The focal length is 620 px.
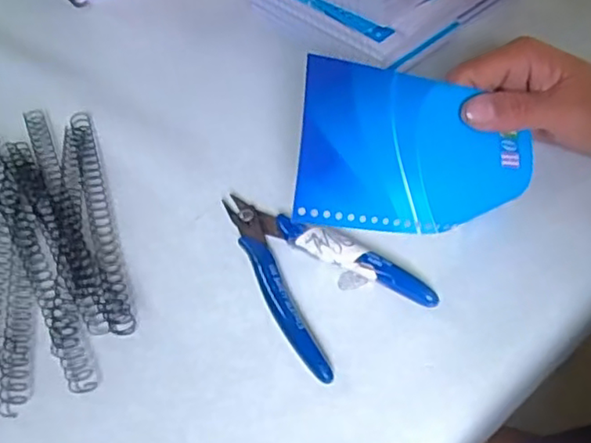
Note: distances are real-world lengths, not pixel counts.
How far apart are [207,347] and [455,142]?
163mm

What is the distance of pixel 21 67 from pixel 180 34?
119 mm

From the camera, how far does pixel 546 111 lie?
313mm

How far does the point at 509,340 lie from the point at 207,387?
14.5cm

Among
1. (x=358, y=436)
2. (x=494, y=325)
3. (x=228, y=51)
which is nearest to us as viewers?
(x=358, y=436)

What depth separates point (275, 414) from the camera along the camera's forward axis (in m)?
0.278

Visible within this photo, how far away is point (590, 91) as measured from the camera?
12.40 inches

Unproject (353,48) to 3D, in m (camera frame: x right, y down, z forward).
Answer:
(0.037, -0.109, 0.394)

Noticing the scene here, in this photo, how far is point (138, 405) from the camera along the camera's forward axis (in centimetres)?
28.4

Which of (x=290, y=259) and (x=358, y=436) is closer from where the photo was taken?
(x=358, y=436)

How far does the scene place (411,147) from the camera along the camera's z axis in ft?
1.016

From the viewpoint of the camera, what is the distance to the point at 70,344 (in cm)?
29.8

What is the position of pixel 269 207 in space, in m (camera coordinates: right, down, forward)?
(-0.015, -0.008, 0.352)

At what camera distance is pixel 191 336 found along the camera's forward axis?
1.003 ft

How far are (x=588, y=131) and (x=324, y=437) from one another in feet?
0.667

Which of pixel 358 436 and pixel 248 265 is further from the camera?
pixel 248 265

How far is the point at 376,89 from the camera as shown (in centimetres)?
30.1

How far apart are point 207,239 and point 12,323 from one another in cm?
10.6

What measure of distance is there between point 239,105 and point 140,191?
98mm

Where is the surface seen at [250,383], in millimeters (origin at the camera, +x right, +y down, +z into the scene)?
(-21, 75, 289)

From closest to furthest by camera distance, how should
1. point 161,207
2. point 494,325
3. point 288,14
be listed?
1. point 494,325
2. point 161,207
3. point 288,14

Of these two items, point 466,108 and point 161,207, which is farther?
point 161,207

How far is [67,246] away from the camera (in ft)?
1.098
